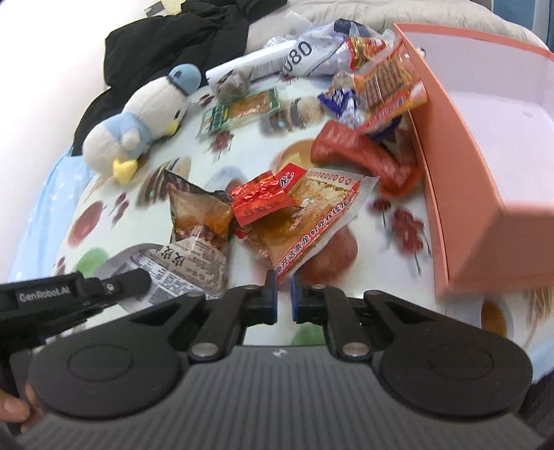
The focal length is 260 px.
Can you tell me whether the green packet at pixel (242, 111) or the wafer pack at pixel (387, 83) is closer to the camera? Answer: wafer pack
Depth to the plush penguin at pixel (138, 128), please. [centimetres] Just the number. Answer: 36.6
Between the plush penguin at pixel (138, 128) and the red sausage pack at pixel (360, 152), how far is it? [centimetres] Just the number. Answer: 35.0
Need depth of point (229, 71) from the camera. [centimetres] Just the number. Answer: 43.6
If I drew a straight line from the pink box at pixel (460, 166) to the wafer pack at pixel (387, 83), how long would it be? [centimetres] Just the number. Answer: 16.0
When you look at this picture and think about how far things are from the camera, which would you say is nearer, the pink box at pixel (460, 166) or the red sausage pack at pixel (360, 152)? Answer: pink box
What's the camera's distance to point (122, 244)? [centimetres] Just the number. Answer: 30.8
